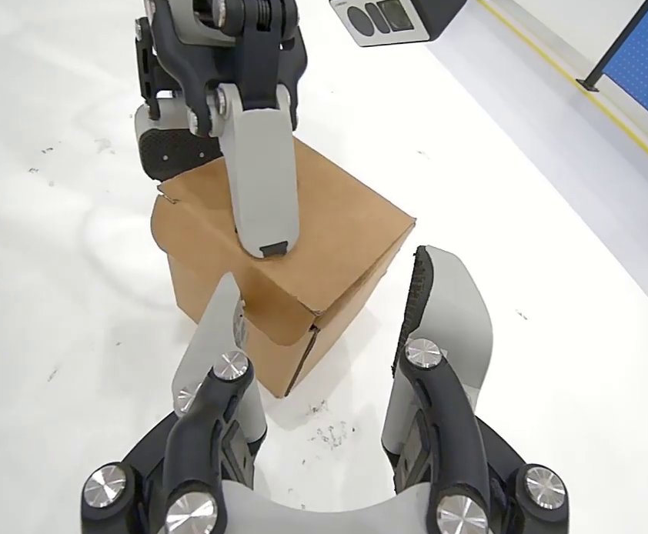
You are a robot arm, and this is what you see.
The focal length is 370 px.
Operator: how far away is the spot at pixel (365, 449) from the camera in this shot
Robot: 18.9cm
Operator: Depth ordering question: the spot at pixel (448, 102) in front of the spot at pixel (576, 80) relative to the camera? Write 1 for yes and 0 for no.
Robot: 1
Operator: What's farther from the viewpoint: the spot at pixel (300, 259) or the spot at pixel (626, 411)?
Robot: the spot at pixel (626, 411)
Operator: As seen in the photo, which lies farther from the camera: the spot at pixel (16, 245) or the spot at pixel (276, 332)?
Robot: the spot at pixel (16, 245)
